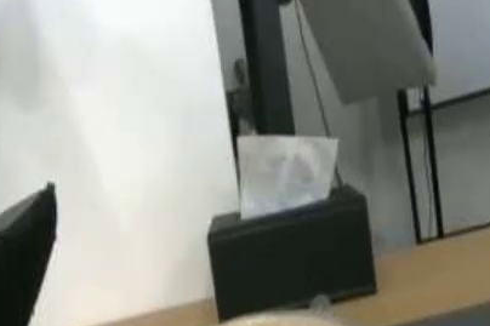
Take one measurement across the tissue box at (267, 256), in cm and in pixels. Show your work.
Real span ≈ 19.1 cm
Opposite edges: (212, 266), (370, 238)
Apparent span = √((370 − 212)² + (266 − 238)²) = 160 px
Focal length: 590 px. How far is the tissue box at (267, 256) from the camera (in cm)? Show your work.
Depth = focal length × real span ÷ apparent span = 590 × 19.1 ÷ 160 = 70.4 cm
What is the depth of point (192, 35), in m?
0.839
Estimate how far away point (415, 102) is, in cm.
283.1
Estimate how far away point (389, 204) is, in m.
2.901
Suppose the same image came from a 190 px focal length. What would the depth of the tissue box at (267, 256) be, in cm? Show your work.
Depth = focal length × real span ÷ apparent span = 190 × 19.1 ÷ 160 = 22.7 cm
